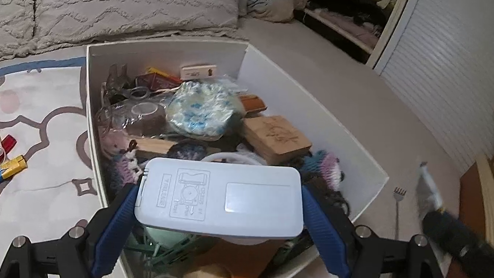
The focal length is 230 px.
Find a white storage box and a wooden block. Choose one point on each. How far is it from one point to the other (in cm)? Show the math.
White storage box: at (311, 109), depth ~ 27.9 cm
Wooden block: at (278, 138), depth ~ 24.4 cm
Offset in the image plane ~ 6.7 cm
Depth offset = 27.9 - 24.4 = 3.5 cm
Distance = sqrt(offset in the image plane**2 + depth offset**2) = sqrt(6.7**2 + 3.5**2) = 7.6 cm
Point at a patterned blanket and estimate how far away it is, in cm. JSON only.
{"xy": [37, 204], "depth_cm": 18.2}
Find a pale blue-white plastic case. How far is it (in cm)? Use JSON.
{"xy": [220, 200], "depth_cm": 9.9}
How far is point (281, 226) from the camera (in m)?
0.092
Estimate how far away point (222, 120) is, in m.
0.217
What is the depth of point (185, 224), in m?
0.093
